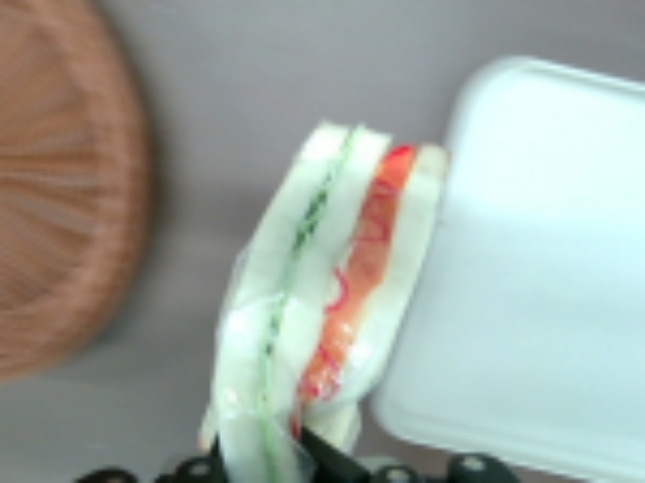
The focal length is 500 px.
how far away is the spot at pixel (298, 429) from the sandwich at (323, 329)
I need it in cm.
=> They're about 2.7 centimetres apart.
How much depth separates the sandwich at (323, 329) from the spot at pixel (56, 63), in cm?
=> Around 16.2 centimetres, I think.
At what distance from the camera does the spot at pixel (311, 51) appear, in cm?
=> Estimated at 30.8 centimetres.
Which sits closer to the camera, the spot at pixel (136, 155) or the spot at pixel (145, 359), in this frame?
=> Going with the spot at pixel (136, 155).
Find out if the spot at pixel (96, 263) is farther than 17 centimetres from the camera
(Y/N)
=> Y.
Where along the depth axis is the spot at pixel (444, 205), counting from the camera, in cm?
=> The depth is 32.7 centimetres.
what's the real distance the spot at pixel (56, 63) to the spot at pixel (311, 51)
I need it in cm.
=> That's roughly 15.2 centimetres.
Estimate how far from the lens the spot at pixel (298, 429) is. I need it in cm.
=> 12.1 centimetres.
